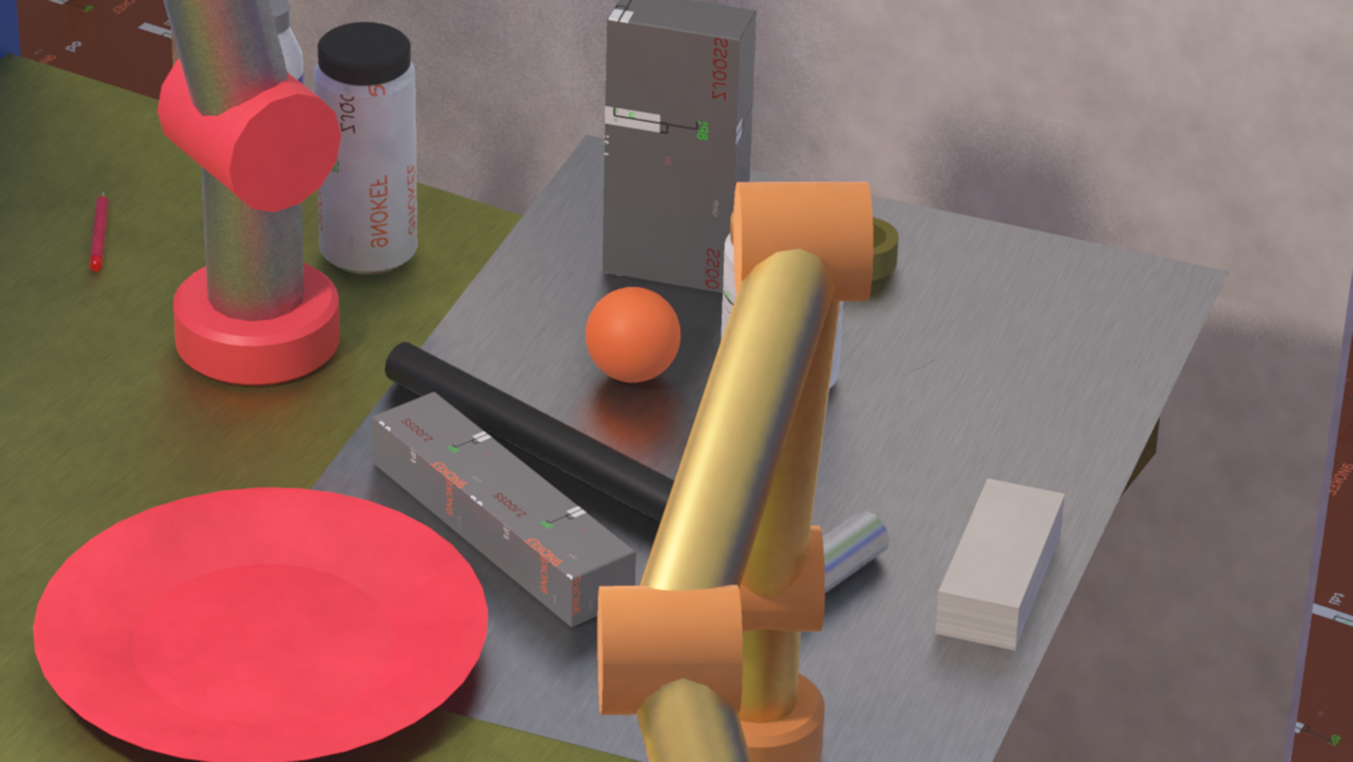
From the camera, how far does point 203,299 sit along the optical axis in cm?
239.1

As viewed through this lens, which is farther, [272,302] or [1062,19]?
[1062,19]

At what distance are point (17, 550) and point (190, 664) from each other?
151 millimetres

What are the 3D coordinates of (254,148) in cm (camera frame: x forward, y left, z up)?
(228.7, 24.2, 13.3)

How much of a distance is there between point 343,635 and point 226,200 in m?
0.300

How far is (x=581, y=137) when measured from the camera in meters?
2.912

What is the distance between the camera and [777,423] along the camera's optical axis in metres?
1.735

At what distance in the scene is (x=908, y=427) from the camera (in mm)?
2358

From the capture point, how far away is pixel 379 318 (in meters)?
2.442

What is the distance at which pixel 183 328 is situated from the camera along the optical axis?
237.7cm

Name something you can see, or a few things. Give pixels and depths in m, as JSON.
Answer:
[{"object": "ball", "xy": [632, 335], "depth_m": 2.353}, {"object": "block", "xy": [999, 564], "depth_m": 2.200}]

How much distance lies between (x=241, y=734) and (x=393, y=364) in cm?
34.2

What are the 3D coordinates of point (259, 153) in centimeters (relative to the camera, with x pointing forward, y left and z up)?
(229.1, 23.9, 13.1)

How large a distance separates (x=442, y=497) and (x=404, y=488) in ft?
0.134

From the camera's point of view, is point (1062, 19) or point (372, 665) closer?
point (372, 665)

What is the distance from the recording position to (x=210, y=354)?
7.771 feet

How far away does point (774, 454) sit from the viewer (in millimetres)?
1731

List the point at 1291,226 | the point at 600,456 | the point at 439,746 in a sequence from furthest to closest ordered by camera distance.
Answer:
1. the point at 1291,226
2. the point at 600,456
3. the point at 439,746
